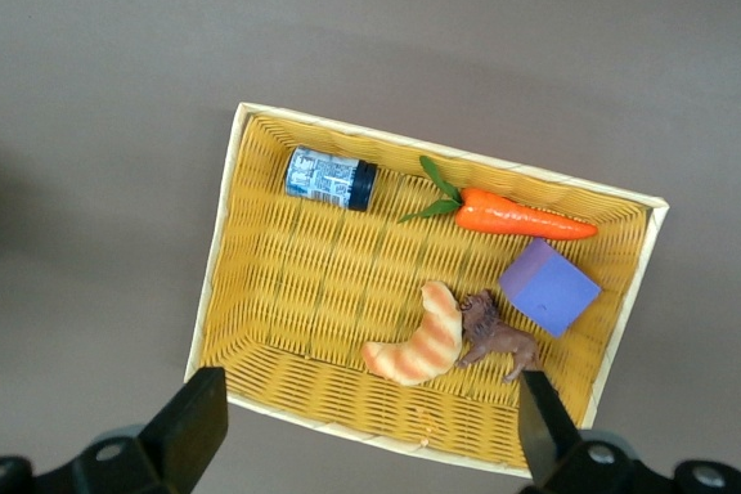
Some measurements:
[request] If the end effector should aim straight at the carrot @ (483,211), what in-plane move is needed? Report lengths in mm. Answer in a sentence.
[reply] The gripper is lined up with the carrot @ (483,211) once it moves 80 mm to the right and 14 mm up.
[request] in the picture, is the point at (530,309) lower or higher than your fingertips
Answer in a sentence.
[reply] The point at (530,309) is higher in the picture.
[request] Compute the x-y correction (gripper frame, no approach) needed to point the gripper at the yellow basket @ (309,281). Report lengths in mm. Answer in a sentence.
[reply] To center the yellow basket @ (309,281) on the tool axis, the gripper moves 91 mm to the left and 65 mm down.
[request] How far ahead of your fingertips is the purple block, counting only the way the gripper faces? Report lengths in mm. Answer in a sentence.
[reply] Measured along the approach axis, the fingertips are short of the purple block by 275 mm.
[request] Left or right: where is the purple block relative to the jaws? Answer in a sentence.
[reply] In the photo, the purple block is found to the right of the gripper.
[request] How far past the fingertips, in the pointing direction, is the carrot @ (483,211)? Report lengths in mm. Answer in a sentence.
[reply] The axial distance from the jaws to the carrot @ (483,211) is 302 mm.
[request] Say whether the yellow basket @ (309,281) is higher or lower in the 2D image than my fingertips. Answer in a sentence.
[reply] The yellow basket @ (309,281) is higher in the 2D image.
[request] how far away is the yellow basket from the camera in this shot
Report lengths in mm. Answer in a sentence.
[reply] From the viewpoint of this photo, the yellow basket is 516 mm away.
